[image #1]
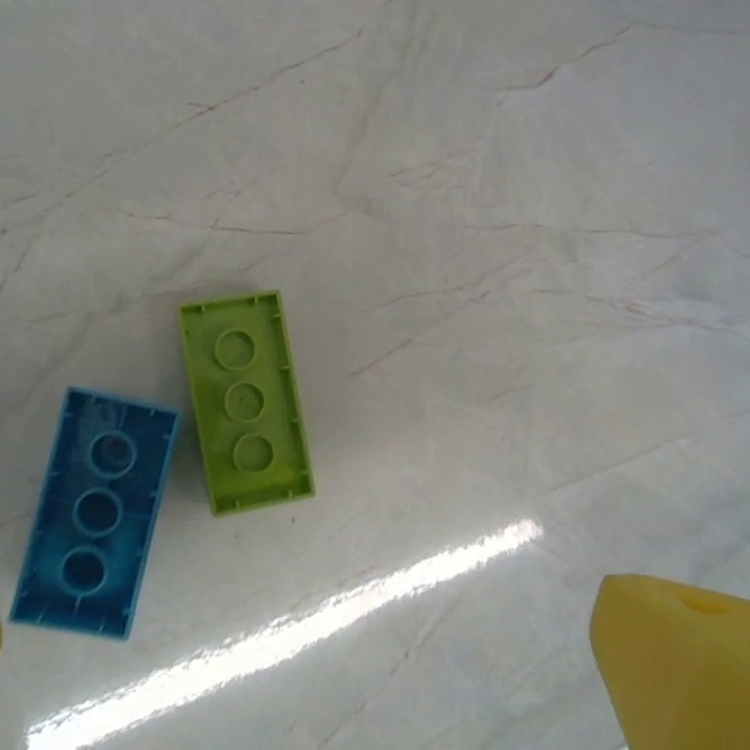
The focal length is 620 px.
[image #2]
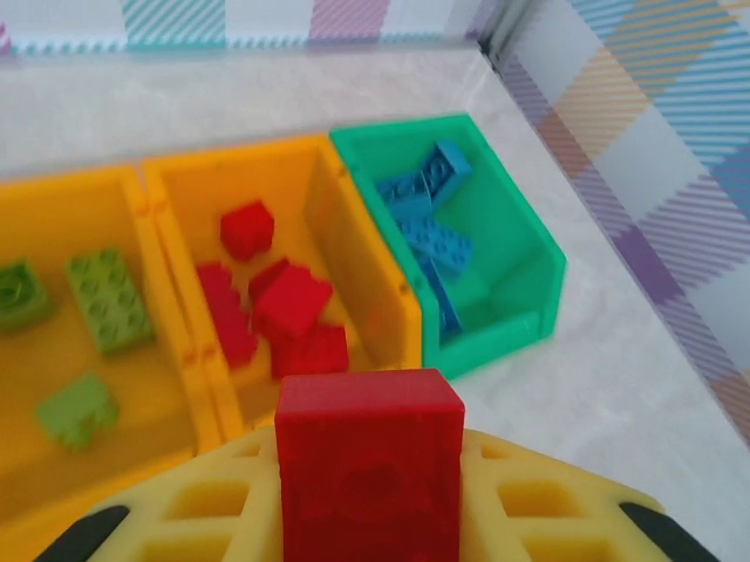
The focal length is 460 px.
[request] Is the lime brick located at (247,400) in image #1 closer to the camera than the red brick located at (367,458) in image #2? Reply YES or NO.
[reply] NO
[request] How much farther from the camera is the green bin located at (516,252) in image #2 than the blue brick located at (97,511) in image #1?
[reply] 7.0 inches
